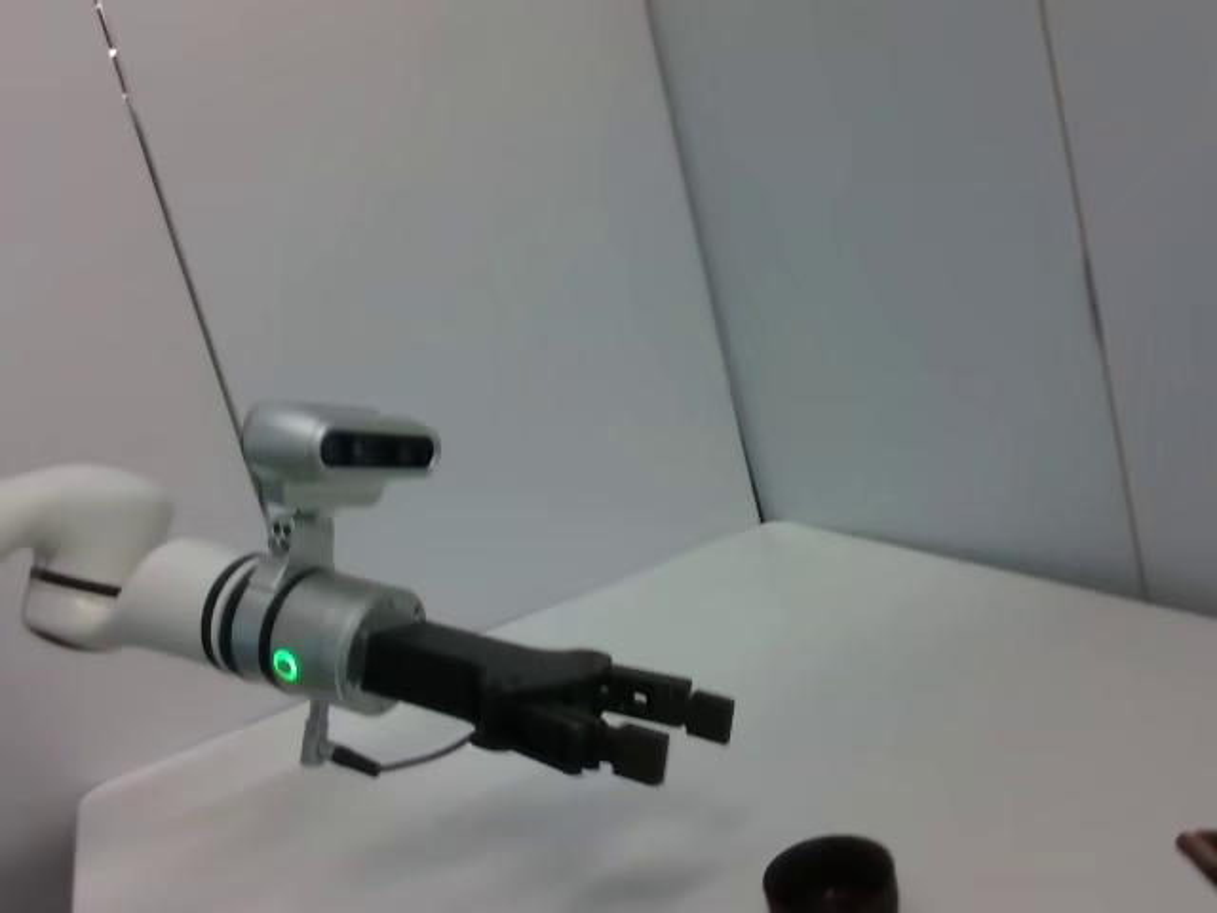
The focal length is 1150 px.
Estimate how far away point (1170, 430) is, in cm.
63.0
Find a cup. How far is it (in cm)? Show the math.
Pixel: (828, 877)
Endpoints: (765, 874), (894, 874)
Size in the image = 894 - 765 = 129 px
True size ≈ 5.0 cm
Depth = focal length × true size / size in the image = 1150 × 5.0 / 129 = 44.6 cm
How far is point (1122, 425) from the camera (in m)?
0.657
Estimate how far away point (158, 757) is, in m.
0.829
